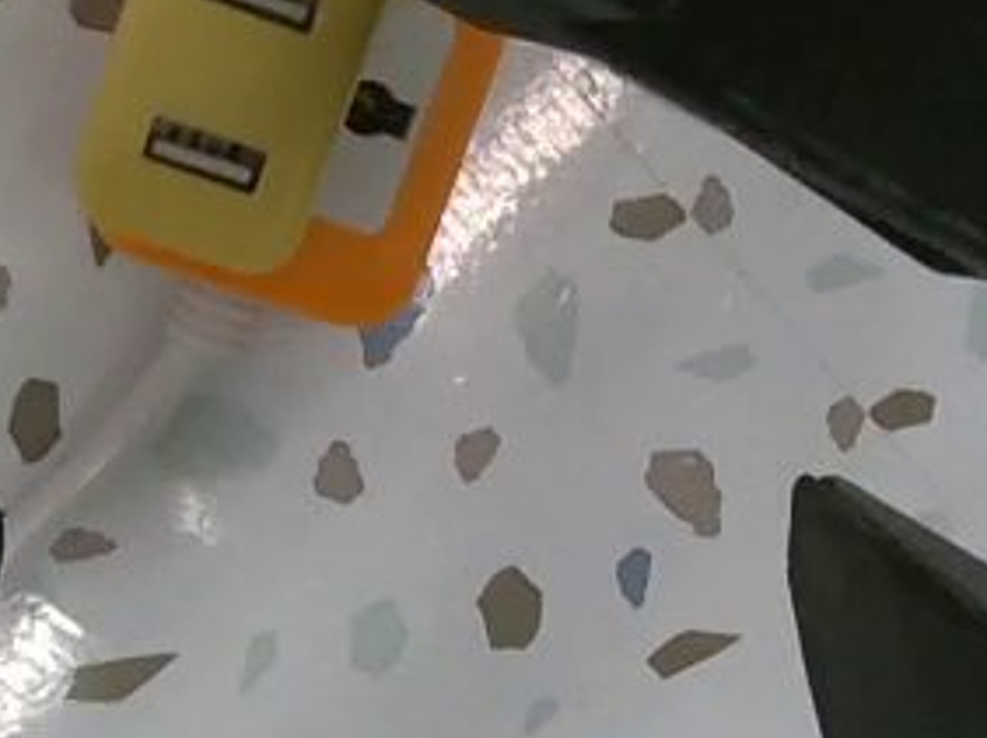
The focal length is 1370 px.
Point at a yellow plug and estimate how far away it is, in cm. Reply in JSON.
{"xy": [250, 19], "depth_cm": 14.3}
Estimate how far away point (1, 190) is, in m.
0.213
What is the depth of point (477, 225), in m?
0.234
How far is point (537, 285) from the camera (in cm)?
23.8
